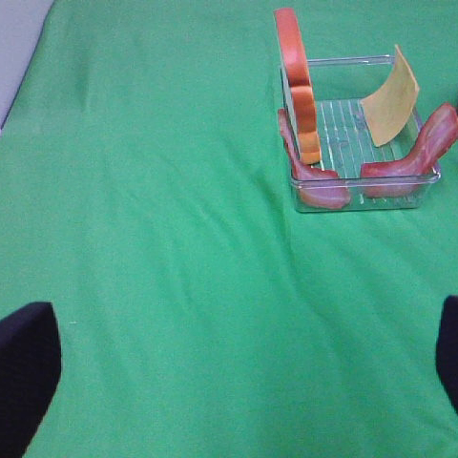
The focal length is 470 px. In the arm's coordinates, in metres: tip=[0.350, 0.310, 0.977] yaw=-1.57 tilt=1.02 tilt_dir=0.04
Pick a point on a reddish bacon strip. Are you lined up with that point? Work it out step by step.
Reddish bacon strip: at (442, 129)
Where the gripper would land if it went straight down: below the picture
Gap right in the picture ≈ 0.167 m
Gap up in the picture ≈ 0.263 m
Picture right, in the arm's axes = (cos(yaw), sin(yaw)) = (cos(-1.57), sin(-1.57)) = (0.001, -1.000)
Picture up, in the arm's axes = (-sin(yaw), cos(yaw)) = (1.000, 0.001)
Move = gap right * picture right + gap up * picture up = 0.167 * (0.001, -1.000) + 0.263 * (1.000, 0.001) = (0.263, -0.167) m
Target = tip + move = (0.350, 0.310) + (0.263, -0.167) = (0.613, 0.143) m
Distance to move = sqrt(0.263^2 + (-0.167)^2) = 0.312 m
Lined up (within 0.02 m)? 0.312 >= 0.02, so no
